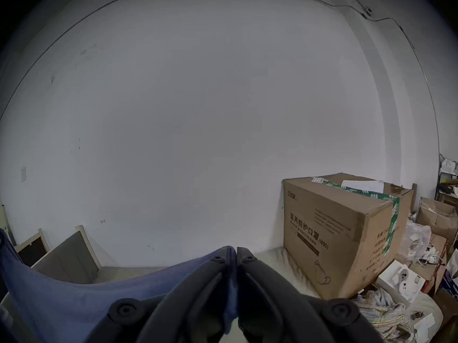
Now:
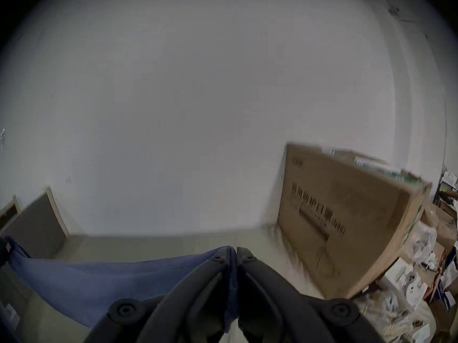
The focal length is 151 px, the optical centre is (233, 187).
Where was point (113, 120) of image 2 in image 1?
[143, 174]
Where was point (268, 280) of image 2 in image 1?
on the gripper
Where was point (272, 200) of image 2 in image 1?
[277, 227]
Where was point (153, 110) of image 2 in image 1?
[176, 167]
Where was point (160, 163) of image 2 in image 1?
[185, 207]
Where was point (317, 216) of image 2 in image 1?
[309, 237]
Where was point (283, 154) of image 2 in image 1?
[280, 189]
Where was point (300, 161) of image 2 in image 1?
[293, 194]
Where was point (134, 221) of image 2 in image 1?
[164, 253]
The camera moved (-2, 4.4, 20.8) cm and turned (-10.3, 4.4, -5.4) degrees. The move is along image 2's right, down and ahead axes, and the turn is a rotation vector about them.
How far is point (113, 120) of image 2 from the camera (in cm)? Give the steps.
Same point in image 1: (143, 174)
Lens distortion: too large to triangulate
Depth by eye ≈ 49.7 cm
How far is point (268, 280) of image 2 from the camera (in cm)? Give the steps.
Same point in image 1: it moves with the camera, so can't triangulate
Depth by eye ≈ 6.7 cm
